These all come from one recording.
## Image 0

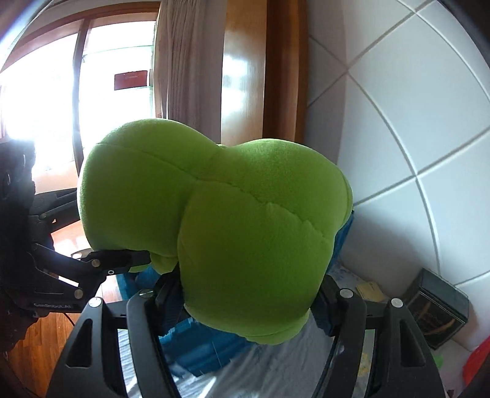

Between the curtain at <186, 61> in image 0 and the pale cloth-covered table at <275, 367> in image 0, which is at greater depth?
curtain
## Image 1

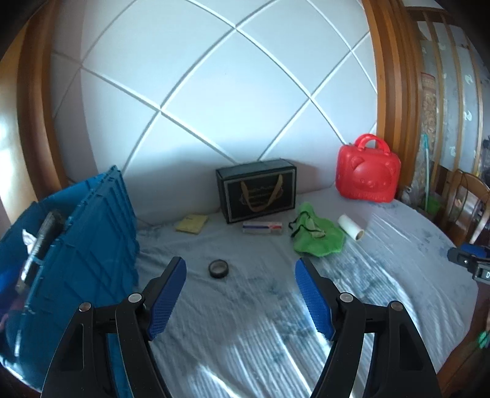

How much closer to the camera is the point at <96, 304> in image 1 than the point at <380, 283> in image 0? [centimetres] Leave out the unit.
36.6
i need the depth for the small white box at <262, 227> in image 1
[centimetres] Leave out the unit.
62.9
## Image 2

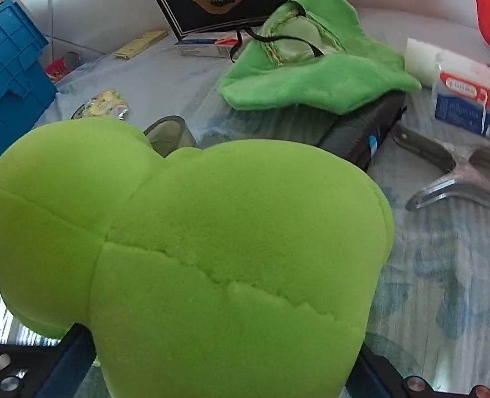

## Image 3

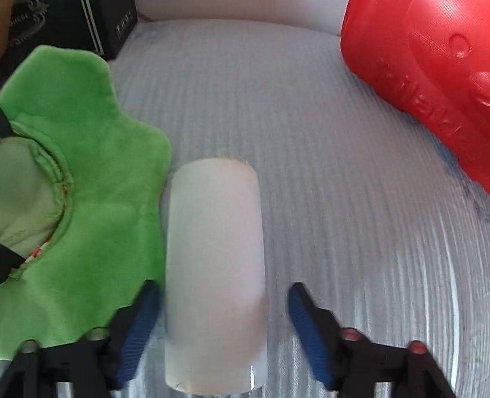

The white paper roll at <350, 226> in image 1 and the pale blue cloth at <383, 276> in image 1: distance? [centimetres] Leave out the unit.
20.5
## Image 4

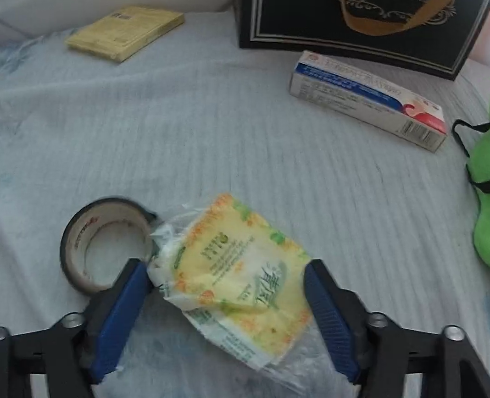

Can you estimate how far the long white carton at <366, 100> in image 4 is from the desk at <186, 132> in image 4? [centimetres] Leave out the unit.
13.2
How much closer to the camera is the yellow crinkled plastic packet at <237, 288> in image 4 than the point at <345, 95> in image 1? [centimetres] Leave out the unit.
56.9
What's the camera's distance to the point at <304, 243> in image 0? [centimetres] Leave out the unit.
7.7
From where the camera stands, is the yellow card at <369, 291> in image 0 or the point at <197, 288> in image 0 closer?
point at <197, 288> in image 0
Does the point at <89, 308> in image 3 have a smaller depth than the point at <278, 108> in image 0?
Yes
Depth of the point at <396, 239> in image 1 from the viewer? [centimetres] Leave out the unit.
50.8
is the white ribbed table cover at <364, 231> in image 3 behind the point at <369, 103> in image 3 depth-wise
No
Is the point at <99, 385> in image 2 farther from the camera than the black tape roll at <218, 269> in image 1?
No
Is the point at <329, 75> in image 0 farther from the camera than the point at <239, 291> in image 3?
Yes
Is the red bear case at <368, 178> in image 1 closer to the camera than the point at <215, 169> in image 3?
No
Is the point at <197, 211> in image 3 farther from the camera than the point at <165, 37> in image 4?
No
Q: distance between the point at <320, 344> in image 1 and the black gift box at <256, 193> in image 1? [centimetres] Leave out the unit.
50.4
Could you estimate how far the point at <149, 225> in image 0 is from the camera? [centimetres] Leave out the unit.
9.0
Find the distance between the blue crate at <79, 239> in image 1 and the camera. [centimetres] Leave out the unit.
20.0
